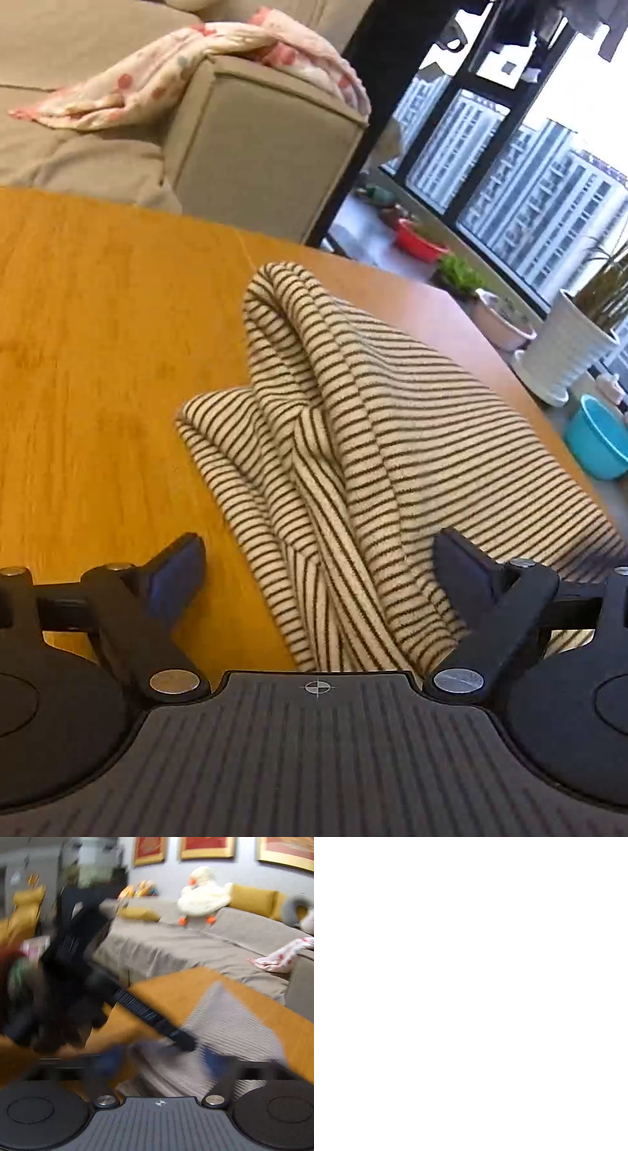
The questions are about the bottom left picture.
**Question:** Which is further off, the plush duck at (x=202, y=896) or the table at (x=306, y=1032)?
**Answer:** plush duck

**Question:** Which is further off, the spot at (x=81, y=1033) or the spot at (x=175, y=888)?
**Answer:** spot at (x=175, y=888)

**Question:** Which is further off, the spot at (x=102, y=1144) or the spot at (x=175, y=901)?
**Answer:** spot at (x=175, y=901)

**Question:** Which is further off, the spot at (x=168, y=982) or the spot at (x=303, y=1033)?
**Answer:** spot at (x=168, y=982)

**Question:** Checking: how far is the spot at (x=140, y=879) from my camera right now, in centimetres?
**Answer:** 218.1

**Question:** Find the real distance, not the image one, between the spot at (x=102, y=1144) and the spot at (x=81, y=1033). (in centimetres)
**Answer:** 17.0

